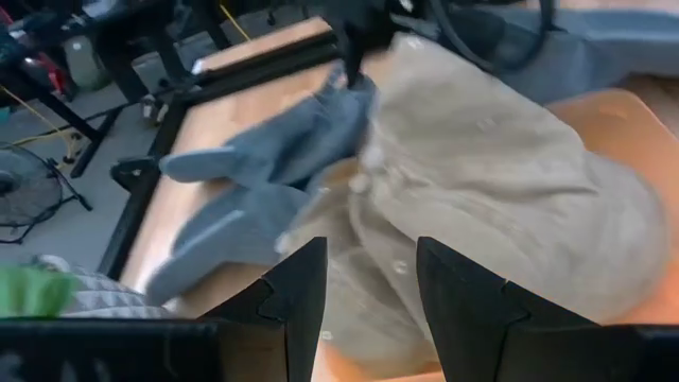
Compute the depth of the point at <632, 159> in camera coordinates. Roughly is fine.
Maybe 0.26 m.

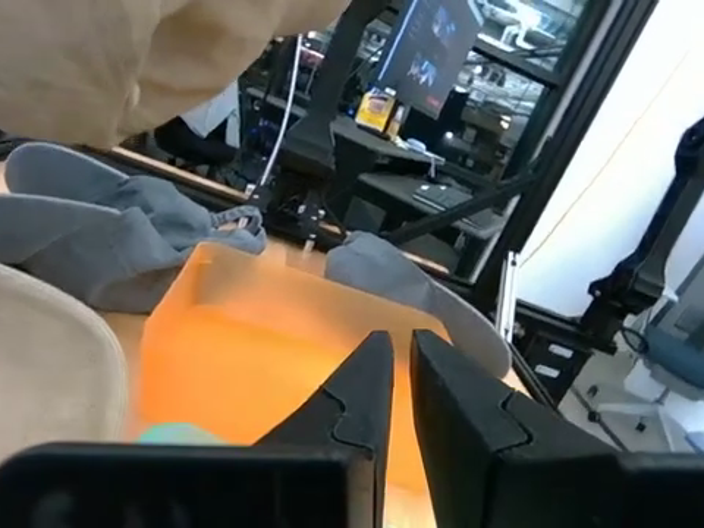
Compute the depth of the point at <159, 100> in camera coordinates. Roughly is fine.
Maybe 0.27 m.

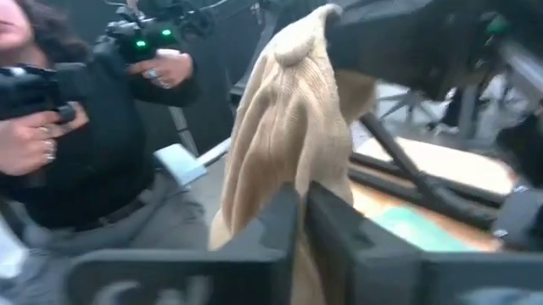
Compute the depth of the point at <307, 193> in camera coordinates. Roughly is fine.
Maybe 0.10 m.

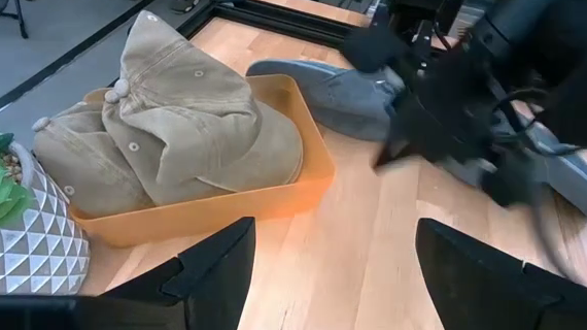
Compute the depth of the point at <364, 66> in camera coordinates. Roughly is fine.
Maybe 0.27 m.

